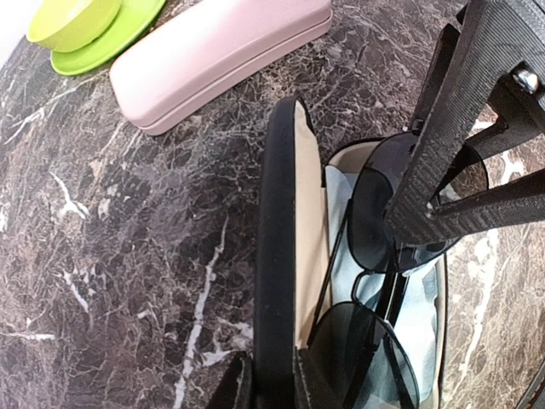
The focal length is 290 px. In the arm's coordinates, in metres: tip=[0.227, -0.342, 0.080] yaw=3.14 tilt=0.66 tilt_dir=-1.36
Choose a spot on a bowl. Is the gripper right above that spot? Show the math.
Bowl: at (65, 25)
Where the gripper would land: (272, 360)
Gap right in the picture: about -0.174 m
Gap up in the picture: about 0.224 m
Picture right, in the arm's axes = (cos(yaw), sin(yaw)) = (cos(3.14), sin(3.14)) = (-1.000, 0.002)
Picture up, in the arm's axes = (-sin(yaw), cos(yaw)) = (-0.002, -1.000)
Move = gap right * picture right + gap up * picture up = -0.174 * (-1.000, 0.002) + 0.224 * (-0.002, -1.000) = (0.174, -0.224) m
New position = tip + move = (0.227, -0.342) + (0.174, -0.224) = (0.401, -0.566) m
Distance to move = sqrt(0.174^2 + (-0.224)^2) = 0.284 m
Lined up (within 0.02 m)? 0.284 >= 0.02, so no
